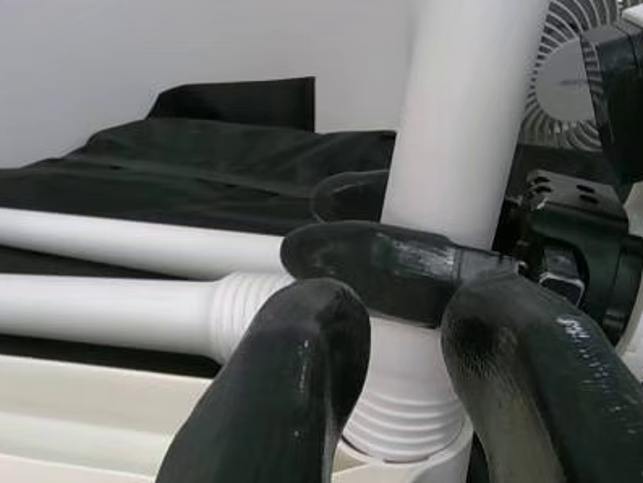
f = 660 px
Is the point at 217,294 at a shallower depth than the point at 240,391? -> no
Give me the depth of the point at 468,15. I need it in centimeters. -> 17.1 cm
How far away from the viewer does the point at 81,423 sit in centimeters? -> 27.2 cm
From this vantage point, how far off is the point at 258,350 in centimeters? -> 7.3 cm
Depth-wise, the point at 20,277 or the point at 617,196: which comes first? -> the point at 617,196
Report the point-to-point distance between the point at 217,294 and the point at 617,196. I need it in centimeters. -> 17.2 cm
